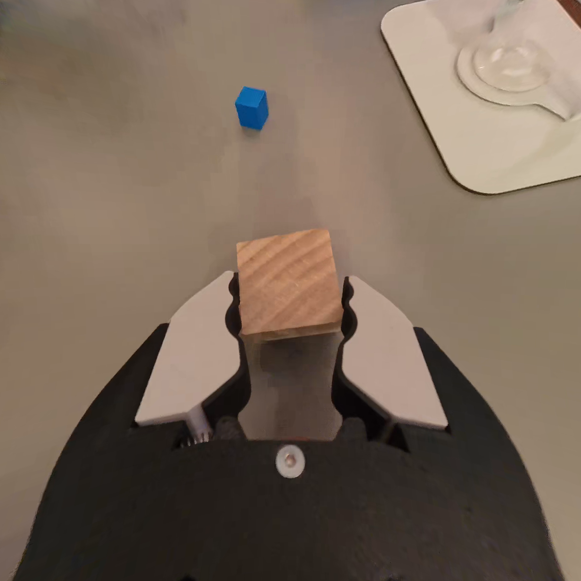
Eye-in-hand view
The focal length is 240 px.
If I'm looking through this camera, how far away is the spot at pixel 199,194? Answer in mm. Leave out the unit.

204

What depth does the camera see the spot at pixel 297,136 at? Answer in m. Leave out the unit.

0.215

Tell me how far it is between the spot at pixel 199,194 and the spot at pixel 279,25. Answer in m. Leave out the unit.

0.213

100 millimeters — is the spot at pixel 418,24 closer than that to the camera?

No

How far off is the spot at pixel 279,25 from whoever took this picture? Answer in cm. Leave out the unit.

25.5

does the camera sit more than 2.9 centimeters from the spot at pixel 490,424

Yes

